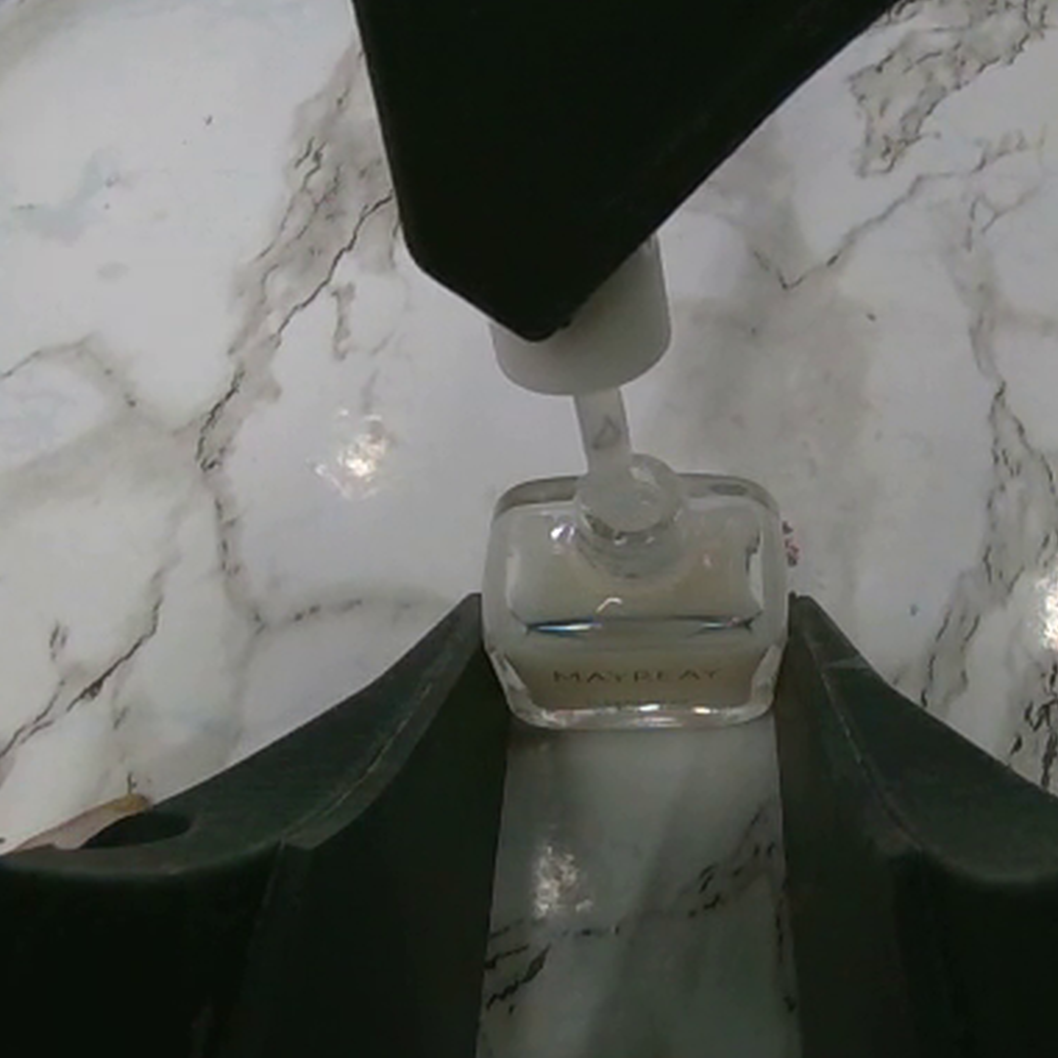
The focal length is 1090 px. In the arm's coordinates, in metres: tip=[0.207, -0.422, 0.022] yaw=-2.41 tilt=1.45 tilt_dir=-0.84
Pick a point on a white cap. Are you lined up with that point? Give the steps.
White cap: pixel (616, 332)
Spot straight below the gripper: (643, 621)
Error right in the picture ≈ -0.001 m
Error up in the picture ≈ -0.004 m
Picture right, in the arm's axes = (cos(yaw), sin(yaw)) = (cos(-2.41), sin(-2.41)) = (-0.744, -0.668)
Picture up, in the arm's axes = (-sin(yaw), cos(yaw)) = (0.668, -0.744)
Move = error right * picture right + error up * picture up = -0.001 * (-0.744, -0.668) + (-0.004) * (0.668, -0.744) = (-0.002, 0.004) m
Goal = tip + move = (0.207, -0.422) + (-0.002, 0.004) = (0.205, -0.418) m
Length of the move = sqrt((-0.002)^2 + 0.004^2) = 0.004 m
Lined up (within 0.02 m)? 0.004 < 0.02, so yes
